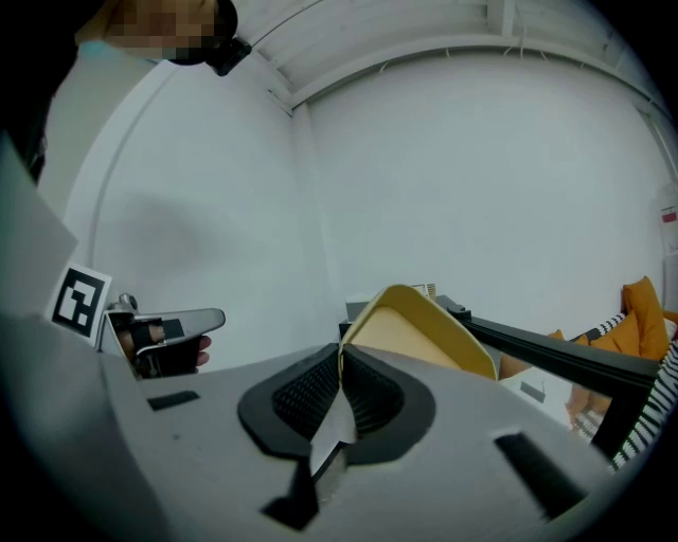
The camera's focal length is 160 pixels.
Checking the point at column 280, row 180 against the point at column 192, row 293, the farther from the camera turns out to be the point at column 280, row 180.
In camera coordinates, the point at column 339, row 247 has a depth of 87.1 centimetres.
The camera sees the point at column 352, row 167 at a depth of 84.8 centimetres.
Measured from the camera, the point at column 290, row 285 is 77.7 centimetres away.
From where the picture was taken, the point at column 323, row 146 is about 93.9 centimetres away.
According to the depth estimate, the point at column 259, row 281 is 62.2 centimetres from the camera.
